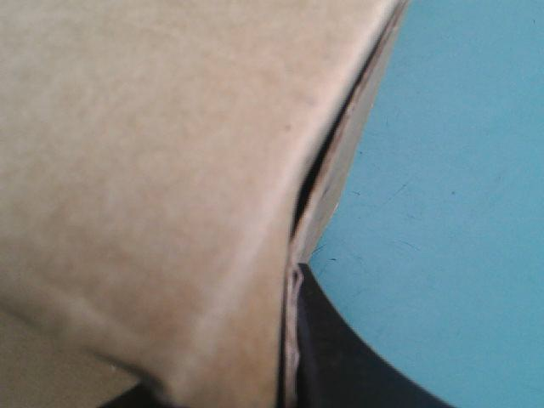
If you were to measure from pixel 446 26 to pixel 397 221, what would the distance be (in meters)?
0.174

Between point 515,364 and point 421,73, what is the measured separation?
0.231m

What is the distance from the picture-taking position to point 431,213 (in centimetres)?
32.5

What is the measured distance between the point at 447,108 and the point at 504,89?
4.9 centimetres

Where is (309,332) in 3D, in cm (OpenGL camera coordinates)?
(0.8, -3.0, -8.5)

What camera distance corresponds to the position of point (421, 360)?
30.3 cm

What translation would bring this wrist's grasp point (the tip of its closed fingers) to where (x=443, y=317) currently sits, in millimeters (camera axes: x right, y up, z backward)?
(124, -65, -186)

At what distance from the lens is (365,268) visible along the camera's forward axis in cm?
31.8

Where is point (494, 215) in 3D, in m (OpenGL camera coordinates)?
(0.170, -0.024, -0.323)

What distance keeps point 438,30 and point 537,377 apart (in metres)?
0.278

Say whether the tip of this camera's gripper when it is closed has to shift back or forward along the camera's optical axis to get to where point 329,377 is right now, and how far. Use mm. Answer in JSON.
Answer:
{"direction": "back", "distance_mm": 55}

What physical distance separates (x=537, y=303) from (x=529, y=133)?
0.130 metres

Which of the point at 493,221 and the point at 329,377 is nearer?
the point at 329,377

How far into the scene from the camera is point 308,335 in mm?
84

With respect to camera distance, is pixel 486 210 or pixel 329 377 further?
pixel 486 210

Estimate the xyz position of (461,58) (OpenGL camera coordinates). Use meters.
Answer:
(0.158, 0.105, -0.352)

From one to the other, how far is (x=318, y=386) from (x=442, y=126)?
1.028 feet

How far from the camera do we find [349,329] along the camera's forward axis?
0.283 feet

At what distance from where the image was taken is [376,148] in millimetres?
339

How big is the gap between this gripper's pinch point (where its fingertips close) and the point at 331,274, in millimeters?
204

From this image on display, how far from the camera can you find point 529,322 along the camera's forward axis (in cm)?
30.5

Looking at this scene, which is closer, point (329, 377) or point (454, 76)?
point (329, 377)

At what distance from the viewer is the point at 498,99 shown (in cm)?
34.3

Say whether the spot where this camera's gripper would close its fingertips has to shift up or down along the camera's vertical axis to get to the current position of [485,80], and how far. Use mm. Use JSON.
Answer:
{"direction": "up", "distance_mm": 117}

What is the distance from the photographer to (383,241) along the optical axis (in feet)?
1.052
